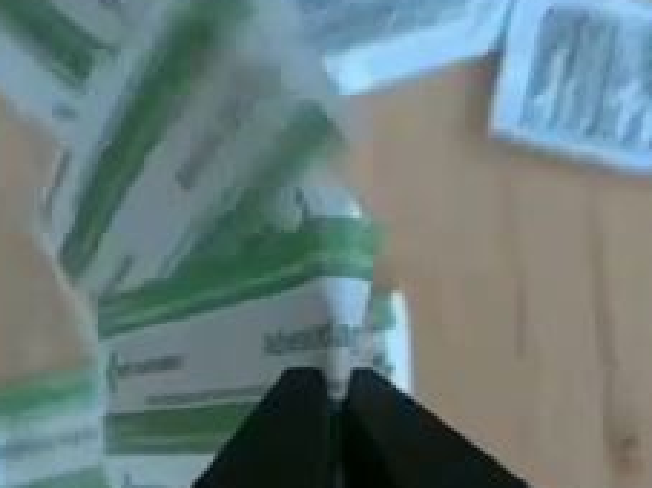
Answer this for the image: the point at (524, 15) closer to the camera than the point at (173, 285)?
no
Can you see the green-and-white strip packets?
yes
